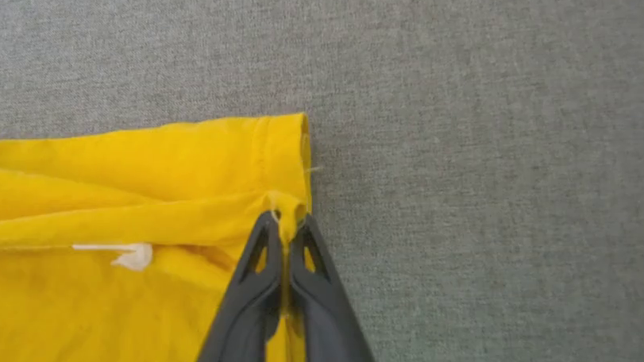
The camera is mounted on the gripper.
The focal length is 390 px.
Can you tell if the hem at x=287, y=162 is more than 27 centimeters away from the camera? (yes/no) no
Report the depth value at the surface at x=568, y=170. Tell me briefly. Looks like 14.7 centimeters.
Quick one: how much further out is the surface at x=139, y=104 than the surface at x=192, y=233? Tell me briefly. 3.3 centimeters behind.
How far away does the garment at x=17, y=300 sit from the point where this was shot? Tell me briefly. Estimated at 14.7 centimeters.
